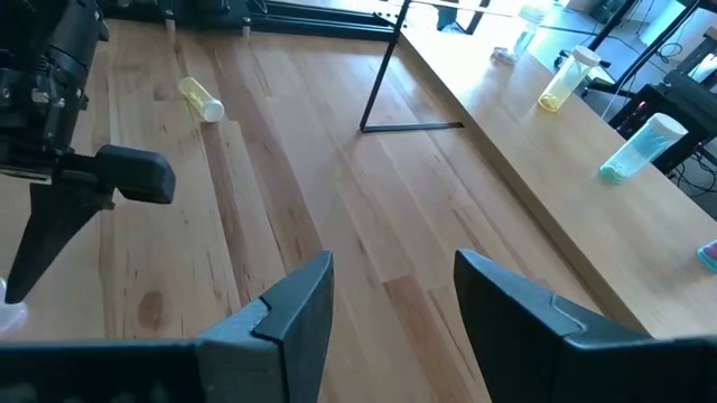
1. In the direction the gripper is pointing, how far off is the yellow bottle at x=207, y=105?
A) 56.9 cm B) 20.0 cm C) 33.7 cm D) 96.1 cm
C)
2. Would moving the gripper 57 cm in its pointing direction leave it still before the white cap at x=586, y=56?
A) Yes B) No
B)
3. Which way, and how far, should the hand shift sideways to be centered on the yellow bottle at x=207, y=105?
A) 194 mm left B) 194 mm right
A)
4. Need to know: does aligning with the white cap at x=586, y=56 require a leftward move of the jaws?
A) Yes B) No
B)
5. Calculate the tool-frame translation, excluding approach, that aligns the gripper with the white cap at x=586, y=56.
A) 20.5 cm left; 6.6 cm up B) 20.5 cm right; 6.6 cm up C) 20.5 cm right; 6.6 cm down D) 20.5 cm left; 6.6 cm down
B)
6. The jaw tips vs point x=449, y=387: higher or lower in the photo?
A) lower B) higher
B)
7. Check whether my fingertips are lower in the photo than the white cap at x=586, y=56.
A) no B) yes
B)
